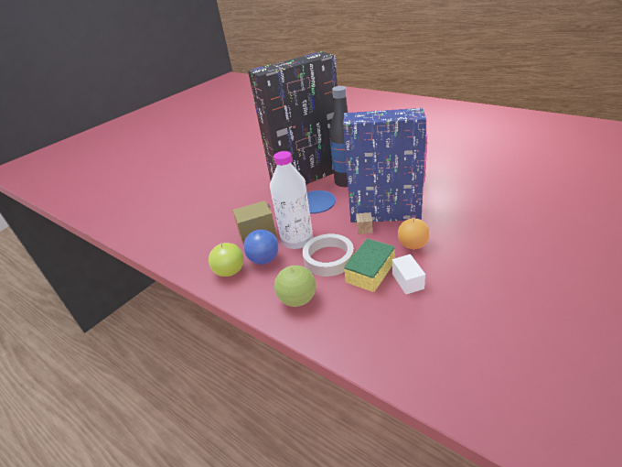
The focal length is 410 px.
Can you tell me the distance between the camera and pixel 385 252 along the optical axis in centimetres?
72.8

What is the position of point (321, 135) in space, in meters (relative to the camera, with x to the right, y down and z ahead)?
(0.027, -0.237, 0.981)

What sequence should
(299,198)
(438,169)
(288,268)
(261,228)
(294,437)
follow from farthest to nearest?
(294,437) > (438,169) > (261,228) > (299,198) > (288,268)

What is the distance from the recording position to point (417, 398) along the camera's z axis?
543 millimetres

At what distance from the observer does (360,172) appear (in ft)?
2.63

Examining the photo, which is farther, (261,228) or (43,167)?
(43,167)

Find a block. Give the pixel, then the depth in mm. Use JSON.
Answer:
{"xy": [364, 222], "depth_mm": 825}

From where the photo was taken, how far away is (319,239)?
0.81 metres

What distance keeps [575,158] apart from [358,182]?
23.09 inches

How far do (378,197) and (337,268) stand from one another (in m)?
0.18

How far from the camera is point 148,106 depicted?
5.472ft

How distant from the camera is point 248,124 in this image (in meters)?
1.39

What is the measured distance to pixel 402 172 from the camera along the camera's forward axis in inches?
31.17

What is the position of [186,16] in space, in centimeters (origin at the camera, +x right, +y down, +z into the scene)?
(-51.0, -88.9, 169.7)

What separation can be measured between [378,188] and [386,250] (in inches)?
5.90

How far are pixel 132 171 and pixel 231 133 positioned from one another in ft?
1.09

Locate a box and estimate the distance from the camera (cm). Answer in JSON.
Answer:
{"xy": [296, 112], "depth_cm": 91.8}

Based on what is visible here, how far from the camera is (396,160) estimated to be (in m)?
0.78
